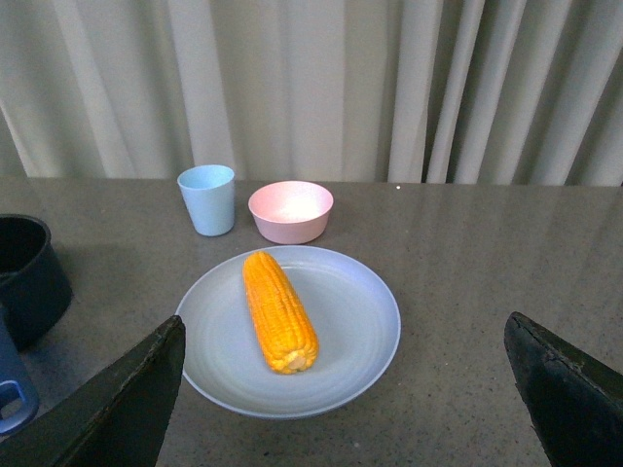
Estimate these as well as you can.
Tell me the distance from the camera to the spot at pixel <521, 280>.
48 centimetres
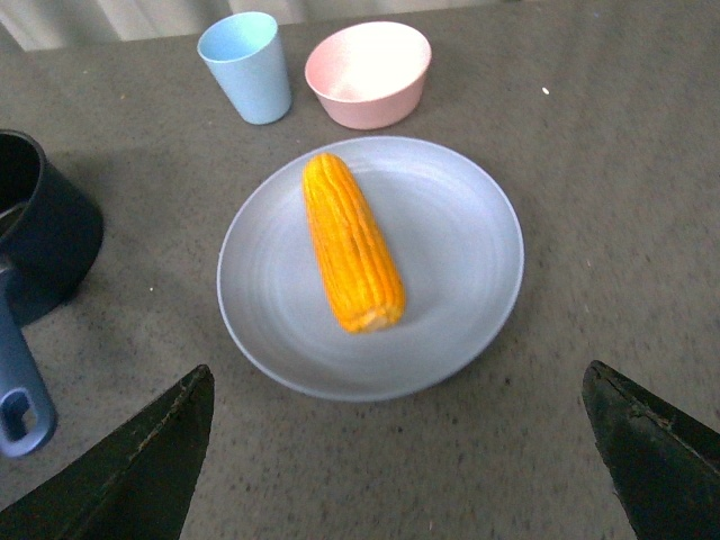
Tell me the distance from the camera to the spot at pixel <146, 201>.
44 centimetres
